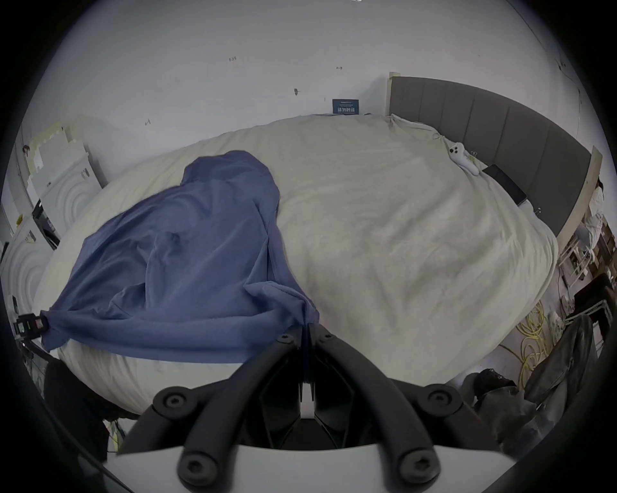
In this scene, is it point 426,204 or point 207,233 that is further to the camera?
point 426,204

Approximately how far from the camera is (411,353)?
135mm

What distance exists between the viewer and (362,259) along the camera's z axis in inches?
8.39

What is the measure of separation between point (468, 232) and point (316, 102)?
3.669ft

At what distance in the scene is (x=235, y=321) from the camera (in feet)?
0.528

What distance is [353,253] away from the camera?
0.721ft

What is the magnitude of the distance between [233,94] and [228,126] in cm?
20.9

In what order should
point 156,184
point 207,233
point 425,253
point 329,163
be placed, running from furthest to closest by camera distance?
point 156,184
point 329,163
point 207,233
point 425,253

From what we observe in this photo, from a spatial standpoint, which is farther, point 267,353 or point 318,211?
point 318,211

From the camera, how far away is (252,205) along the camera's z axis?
276 millimetres

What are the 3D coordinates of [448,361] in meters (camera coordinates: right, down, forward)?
(0.140, 0.114, 0.123)

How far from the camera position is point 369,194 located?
30.2cm

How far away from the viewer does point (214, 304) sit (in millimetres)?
180

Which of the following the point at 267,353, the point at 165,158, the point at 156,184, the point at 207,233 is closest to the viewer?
the point at 267,353

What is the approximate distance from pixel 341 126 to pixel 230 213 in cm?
62.3

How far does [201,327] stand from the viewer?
0.517 feet

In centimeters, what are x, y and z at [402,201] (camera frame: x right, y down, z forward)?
(16.4, -8.0, 28.7)

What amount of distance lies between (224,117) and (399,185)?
109.2 centimetres

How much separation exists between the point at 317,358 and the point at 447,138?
87.9cm

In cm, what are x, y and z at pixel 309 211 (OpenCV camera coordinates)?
(0.1, -5.4, 27.8)

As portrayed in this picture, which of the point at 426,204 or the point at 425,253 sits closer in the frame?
the point at 425,253

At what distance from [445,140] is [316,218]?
2.231ft

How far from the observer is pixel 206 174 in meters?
0.368
